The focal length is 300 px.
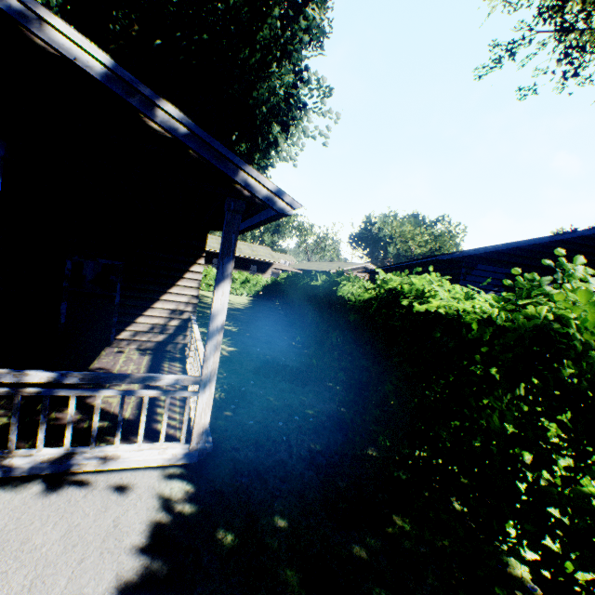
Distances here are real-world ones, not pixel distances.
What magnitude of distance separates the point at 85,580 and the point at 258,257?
38.7 metres

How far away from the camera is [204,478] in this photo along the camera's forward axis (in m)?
3.83

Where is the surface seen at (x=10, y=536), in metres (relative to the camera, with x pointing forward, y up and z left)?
(2.69, -2.16, 2.59)

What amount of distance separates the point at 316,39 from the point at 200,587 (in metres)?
18.0

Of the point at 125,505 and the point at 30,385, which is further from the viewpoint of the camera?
the point at 30,385

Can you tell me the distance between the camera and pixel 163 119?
300cm

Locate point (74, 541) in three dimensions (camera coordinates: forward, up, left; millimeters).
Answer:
(2742, -2249, 2052)

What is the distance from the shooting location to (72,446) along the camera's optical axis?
3.84 metres

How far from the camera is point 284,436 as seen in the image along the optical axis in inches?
203

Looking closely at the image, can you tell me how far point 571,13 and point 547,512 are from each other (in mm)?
21729

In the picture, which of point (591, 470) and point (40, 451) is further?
point (40, 451)

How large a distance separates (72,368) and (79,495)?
3760mm

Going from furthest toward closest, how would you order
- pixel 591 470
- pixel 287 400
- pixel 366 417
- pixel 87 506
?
pixel 287 400, pixel 366 417, pixel 87 506, pixel 591 470

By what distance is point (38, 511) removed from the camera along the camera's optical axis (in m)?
2.98

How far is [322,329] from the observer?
8.48 meters

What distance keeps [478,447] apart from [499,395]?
439mm

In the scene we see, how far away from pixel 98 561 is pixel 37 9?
4.74 metres

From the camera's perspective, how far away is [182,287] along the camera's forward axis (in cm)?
842

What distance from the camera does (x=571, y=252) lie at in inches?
452

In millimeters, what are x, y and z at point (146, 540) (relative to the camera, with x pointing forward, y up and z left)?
(2869, -2345, 1457)

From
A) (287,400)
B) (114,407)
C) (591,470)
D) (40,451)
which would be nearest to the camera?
(591,470)

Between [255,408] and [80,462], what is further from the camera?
[255,408]

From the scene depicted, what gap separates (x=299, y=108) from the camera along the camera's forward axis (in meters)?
12.6
